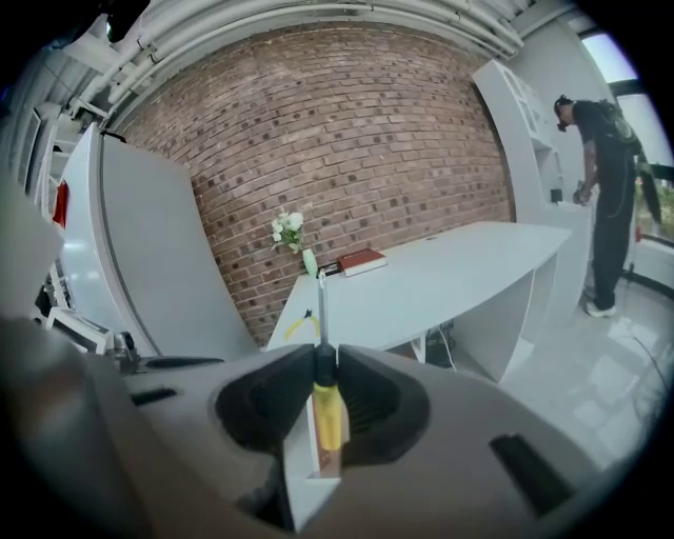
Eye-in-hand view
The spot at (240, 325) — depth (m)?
~0.746 m
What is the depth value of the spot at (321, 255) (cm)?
~80.1 cm
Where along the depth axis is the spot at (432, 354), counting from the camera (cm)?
~77.3 cm
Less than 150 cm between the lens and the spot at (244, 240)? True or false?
true
